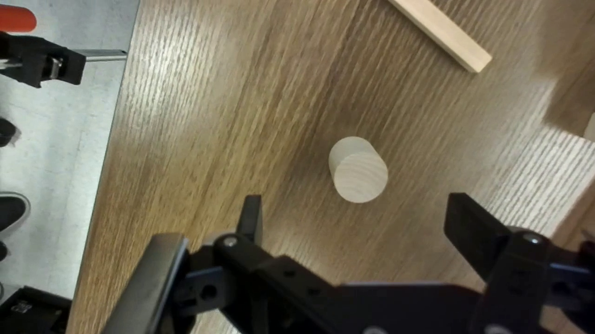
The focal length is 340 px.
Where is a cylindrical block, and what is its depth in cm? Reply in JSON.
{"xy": [356, 163], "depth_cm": 18.5}
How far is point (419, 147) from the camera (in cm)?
21.2
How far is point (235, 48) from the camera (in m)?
0.19
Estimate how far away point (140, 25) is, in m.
0.19
